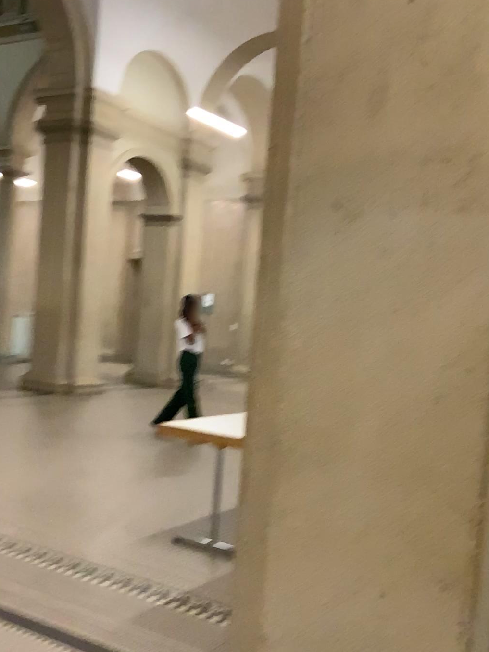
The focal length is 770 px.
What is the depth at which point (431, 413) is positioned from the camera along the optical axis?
5.80ft

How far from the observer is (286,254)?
6.52 ft

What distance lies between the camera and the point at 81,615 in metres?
3.55

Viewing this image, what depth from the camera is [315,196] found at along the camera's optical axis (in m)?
1.93

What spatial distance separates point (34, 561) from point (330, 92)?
329cm

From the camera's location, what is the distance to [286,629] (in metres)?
1.92

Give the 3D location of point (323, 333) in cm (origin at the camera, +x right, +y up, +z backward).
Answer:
(19, -2, -191)

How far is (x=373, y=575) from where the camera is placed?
1.82 m

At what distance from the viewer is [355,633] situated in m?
1.84

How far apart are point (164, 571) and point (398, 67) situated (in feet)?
10.4

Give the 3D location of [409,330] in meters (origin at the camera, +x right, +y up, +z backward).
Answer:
(0.38, -0.01, -1.80)

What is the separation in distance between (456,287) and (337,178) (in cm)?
40

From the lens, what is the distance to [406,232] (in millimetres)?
1811

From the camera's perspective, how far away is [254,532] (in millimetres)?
2060

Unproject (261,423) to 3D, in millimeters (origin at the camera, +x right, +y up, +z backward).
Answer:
(46, -257, -2014)
